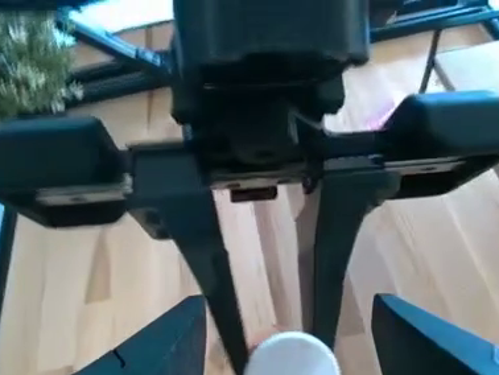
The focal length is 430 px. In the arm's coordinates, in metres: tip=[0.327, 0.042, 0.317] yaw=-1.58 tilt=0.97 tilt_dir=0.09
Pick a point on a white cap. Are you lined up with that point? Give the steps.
White cap: at (292, 371)
Going straight down, the gripper lands at: (299, 328)
Offset right in the image: about -0.003 m
Offset up in the image: about -0.010 m
Image right, in the arm's axes = (cos(yaw), sin(yaw)) = (cos(-1.58), sin(-1.58)) = (-0.009, -1.000)
Image up, in the arm's axes = (-sin(yaw), cos(yaw)) = (1.000, -0.009)
Move = offset right * image right + offset up * image up = -0.003 * (-0.009, -1.000) + (-0.010) * (1.000, -0.009) = (-0.010, 0.003) m
Target = tip + move = (0.327, 0.042) + (-0.010, 0.003) = (0.317, 0.045) m
Distance to move = sqrt((-0.010)^2 + 0.003^2) = 0.010 m
Lined up (within 0.02 m)? 0.010 < 0.02, so yes
